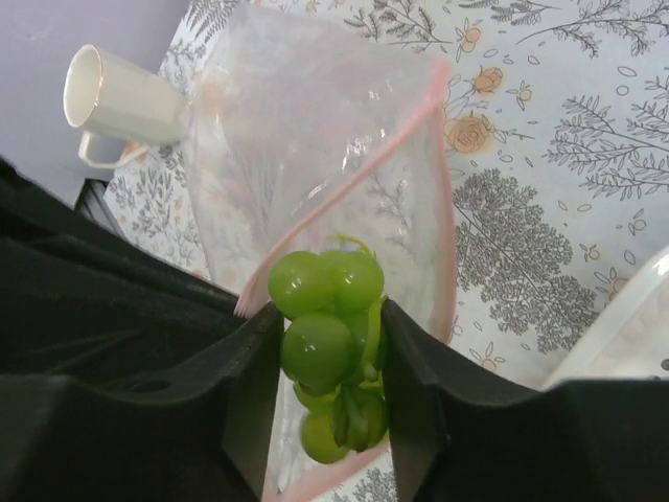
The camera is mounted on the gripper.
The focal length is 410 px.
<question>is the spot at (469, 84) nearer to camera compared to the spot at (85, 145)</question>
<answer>yes</answer>
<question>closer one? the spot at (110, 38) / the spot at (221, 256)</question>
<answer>spot at (221, 256)</answer>
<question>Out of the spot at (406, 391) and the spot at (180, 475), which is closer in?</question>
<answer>spot at (180, 475)</answer>
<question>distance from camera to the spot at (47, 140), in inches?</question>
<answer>21.7</answer>
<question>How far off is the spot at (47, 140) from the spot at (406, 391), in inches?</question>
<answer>25.3</answer>
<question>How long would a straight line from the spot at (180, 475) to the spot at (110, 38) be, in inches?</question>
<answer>24.2</answer>
